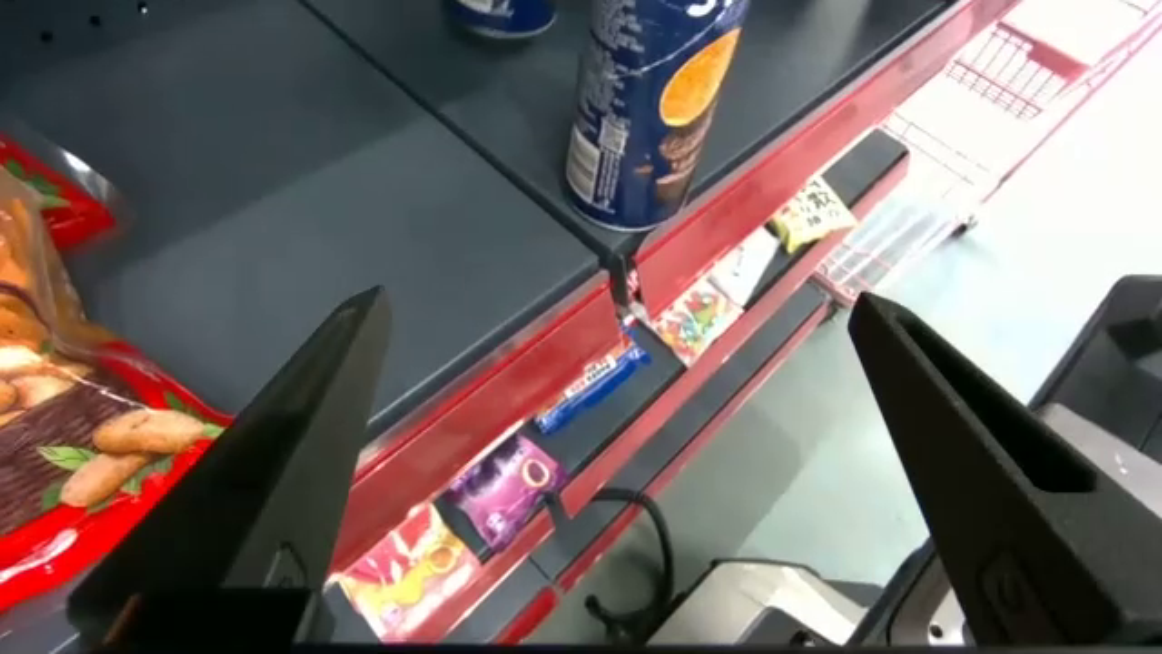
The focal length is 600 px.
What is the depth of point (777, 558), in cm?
116.9
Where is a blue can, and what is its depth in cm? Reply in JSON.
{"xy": [656, 62], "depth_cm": 22.6}
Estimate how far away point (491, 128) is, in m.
0.331
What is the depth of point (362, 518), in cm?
23.6
